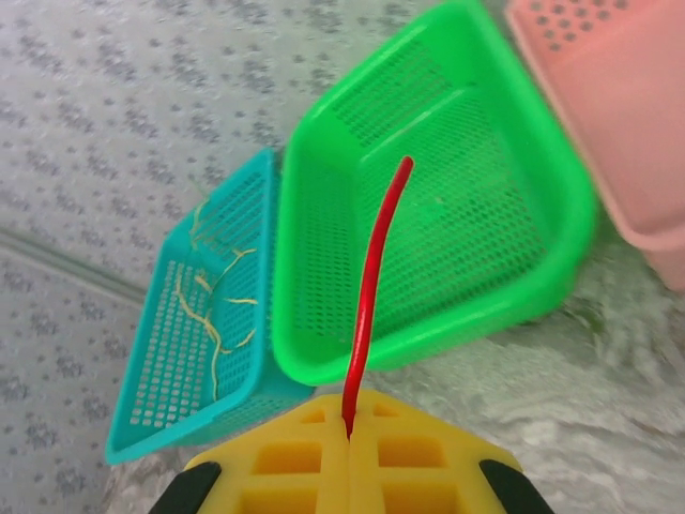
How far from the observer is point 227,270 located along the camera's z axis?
0.678 metres

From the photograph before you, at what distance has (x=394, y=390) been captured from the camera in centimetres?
37.1

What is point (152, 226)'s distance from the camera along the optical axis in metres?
0.743

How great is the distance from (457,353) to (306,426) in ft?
0.962

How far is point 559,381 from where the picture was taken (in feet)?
0.936

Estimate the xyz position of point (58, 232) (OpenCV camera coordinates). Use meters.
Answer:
(-0.517, -0.045, 0.749)

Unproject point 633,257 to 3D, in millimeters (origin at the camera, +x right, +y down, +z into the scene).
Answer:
(202, 0, 290)

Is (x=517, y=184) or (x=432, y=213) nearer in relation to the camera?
(x=517, y=184)

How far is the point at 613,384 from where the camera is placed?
263 millimetres

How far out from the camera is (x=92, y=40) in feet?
1.622

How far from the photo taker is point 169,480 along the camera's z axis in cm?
53.3

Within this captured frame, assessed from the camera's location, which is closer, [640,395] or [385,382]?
[640,395]

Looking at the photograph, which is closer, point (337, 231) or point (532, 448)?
point (532, 448)

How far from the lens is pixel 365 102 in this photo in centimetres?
51.2

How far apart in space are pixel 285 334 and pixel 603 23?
406 mm

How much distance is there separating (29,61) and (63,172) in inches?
7.11

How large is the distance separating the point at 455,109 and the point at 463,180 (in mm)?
111
